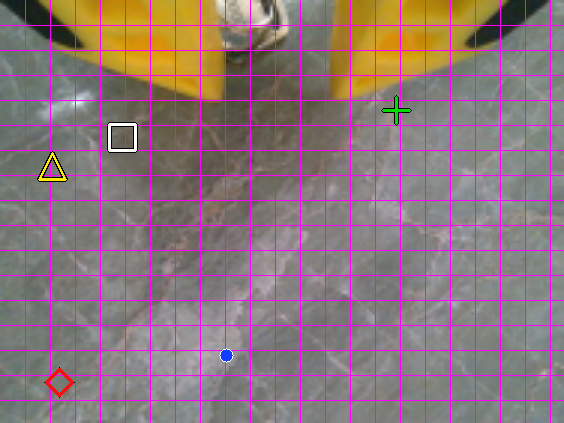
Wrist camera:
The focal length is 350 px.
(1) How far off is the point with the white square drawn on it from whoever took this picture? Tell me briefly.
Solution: Depth: 8.7 centimeters.
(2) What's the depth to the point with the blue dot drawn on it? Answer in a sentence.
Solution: I'd say 8.5 centimeters.
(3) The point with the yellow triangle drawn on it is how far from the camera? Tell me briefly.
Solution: Looks like 8.3 centimeters.
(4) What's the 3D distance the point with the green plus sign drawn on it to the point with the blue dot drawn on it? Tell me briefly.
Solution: Estimated: 8.5 centimeters.
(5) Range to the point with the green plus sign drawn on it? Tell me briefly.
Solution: 10.5 centimeters from the camera.
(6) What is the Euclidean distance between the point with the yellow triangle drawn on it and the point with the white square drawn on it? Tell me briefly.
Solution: Close to 1.8 centimeters.
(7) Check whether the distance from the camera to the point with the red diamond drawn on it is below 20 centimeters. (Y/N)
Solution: Y.
